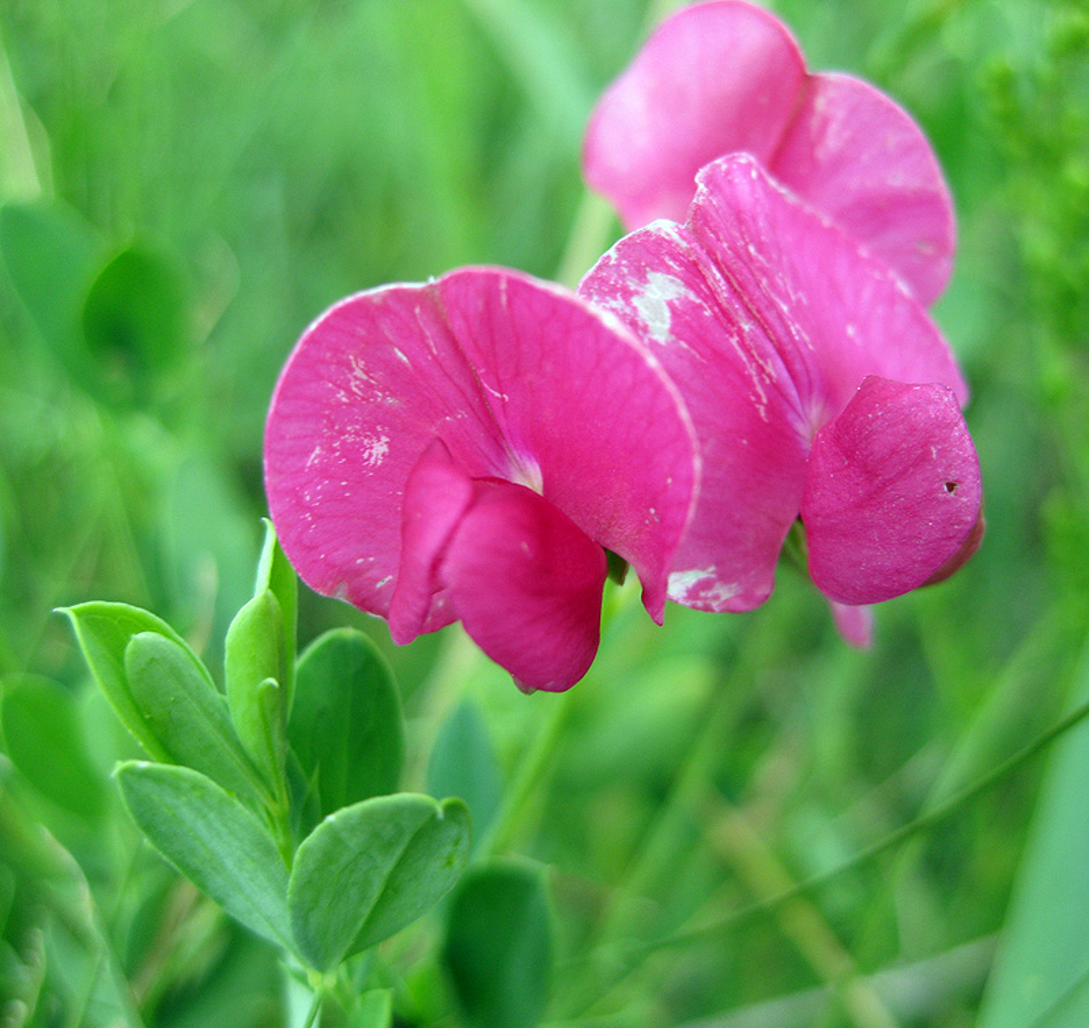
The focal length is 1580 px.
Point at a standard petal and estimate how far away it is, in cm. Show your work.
Position in the image: (486, 420)
Opposite edges: (266, 436), (686, 415)
Apparent span = √((686 − 266)² + (436 − 415)²) = 421 px
Physical span ≈ 1.7 cm
Depth = focal length × physical span ÷ apparent span = 1580 × 1.7 ÷ 421 = 6.4 cm
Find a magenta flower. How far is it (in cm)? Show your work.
Position in the image: (799, 399)
Opposite edges: (701, 174), (893, 595)
Apparent span = √((893 − 701)² + (595 − 174)²) = 463 px
Physical span ≈ 2.0 cm
Depth = focal length × physical span ÷ apparent span = 1580 × 2.0 ÷ 463 = 6.8 cm
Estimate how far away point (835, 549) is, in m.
0.069
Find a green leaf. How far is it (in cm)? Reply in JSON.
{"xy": [257, 682], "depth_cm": 6.4}
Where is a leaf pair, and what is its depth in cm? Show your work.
Position in the image: (324, 873)
Opposite edges: (136, 821), (449, 887)
Apparent span = √((449 − 136)² + (887 − 821)²) = 320 px
Physical span ≈ 1.3 cm
Depth = focal length × physical span ÷ apparent span = 1580 × 1.3 ÷ 320 = 6.4 cm
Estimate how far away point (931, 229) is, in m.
0.083
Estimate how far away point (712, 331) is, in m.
0.068
